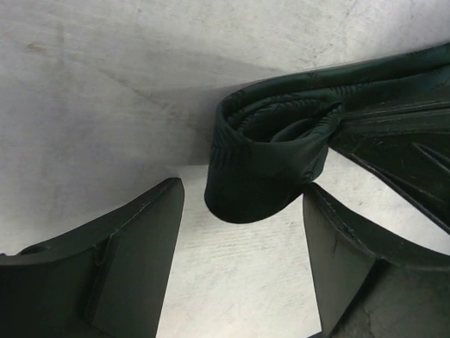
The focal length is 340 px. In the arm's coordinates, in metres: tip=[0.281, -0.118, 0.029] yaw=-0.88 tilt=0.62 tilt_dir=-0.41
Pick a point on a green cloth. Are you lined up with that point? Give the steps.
Green cloth: at (276, 129)
Spot straight below the gripper: (241, 187)
Offset right in the picture ≈ 0.021 m
Offset up in the picture ≈ 0.020 m
Picture right, in the arm's axes = (cos(yaw), sin(yaw)) = (cos(-0.88), sin(-0.88)) = (0.637, -0.771)
Picture up, in the arm's axes = (-sin(yaw), cos(yaw)) = (0.771, 0.637)
Move = offset right × picture right + offset up × picture up = 0.021 × (0.637, -0.771) + 0.020 × (0.771, 0.637) = (0.029, -0.003) m
Target = tip + move = (0.281, -0.118) + (0.029, -0.003) = (0.310, -0.121) m
Distance to move = √(0.029² + (-0.003)²) = 0.029 m
Lined up (within 0.02 m)? 0.029 ≥ 0.02, so no
